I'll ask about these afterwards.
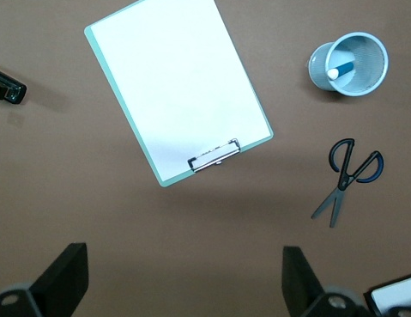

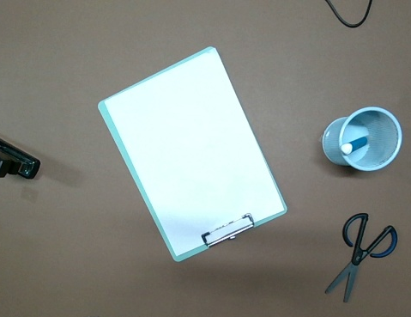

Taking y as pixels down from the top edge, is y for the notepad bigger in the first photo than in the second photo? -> no
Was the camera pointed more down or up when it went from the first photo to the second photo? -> up
